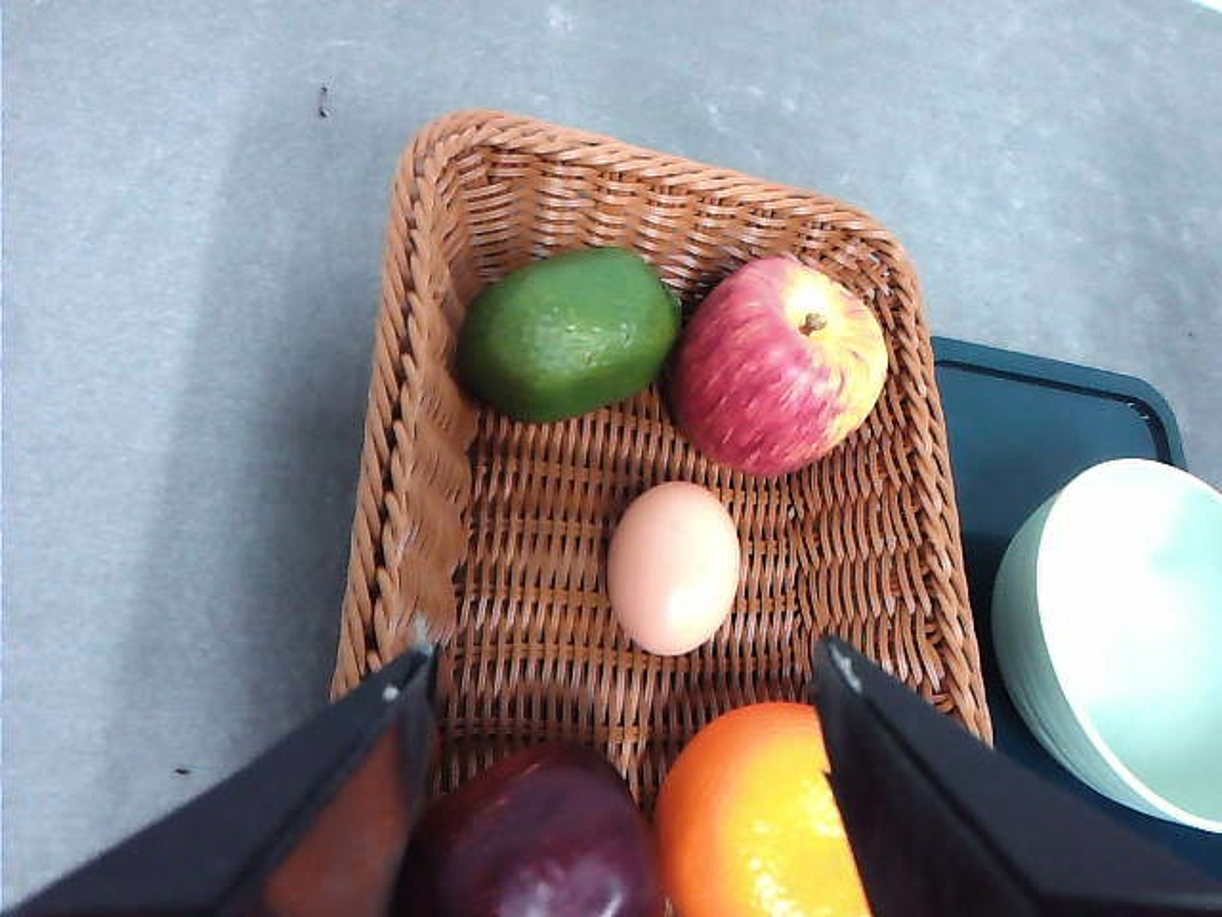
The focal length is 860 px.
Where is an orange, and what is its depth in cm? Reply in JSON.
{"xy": [753, 841], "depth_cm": 23.5}
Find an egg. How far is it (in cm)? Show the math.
Pixel: (673, 562)
Opposite edges: (674, 482), (674, 654)
Span in the image = 654 - 482 = 172 px
Physical span: about 5.7 cm
Distance = focal length * physical span / span in the image = 860 * 5.7 / 172 = 28.5 cm
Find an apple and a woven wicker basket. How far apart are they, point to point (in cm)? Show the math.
Apple: at (783, 352), depth: about 28.1 cm
Woven wicker basket: at (485, 511), depth: about 30.0 cm
Difference in the image plane: about 11.3 cm
Depth difference = 30.0 - 28.1 = 1.9 cm
Distance = sqrt(difference in the image plane^2 + depth difference^2) = sqrt(11.3^2 + 1.9^2) = 11.5 cm
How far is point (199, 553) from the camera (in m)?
0.276
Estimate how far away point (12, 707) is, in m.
0.245
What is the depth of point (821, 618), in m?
0.321
